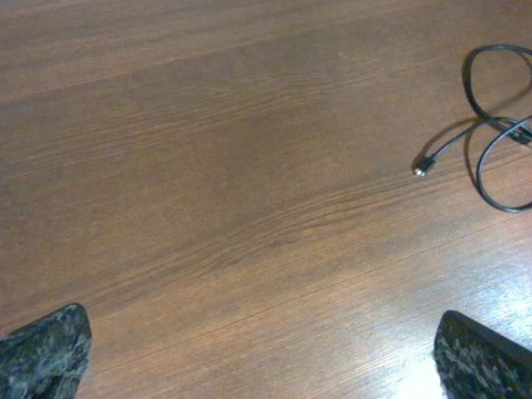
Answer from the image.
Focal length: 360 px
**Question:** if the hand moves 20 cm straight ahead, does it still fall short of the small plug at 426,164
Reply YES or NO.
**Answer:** YES

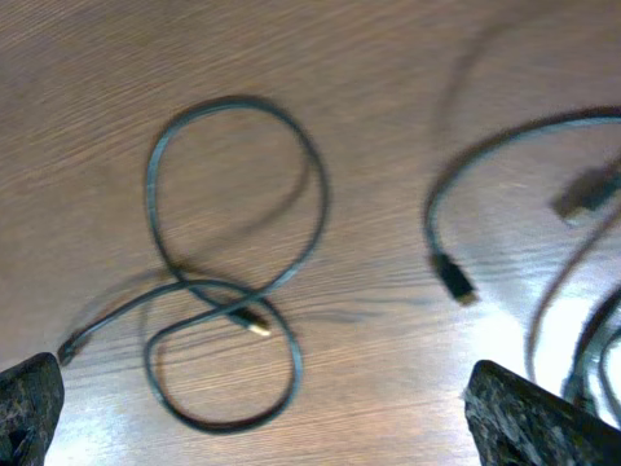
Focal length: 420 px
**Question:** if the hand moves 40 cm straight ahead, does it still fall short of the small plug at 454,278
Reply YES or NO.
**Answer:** NO

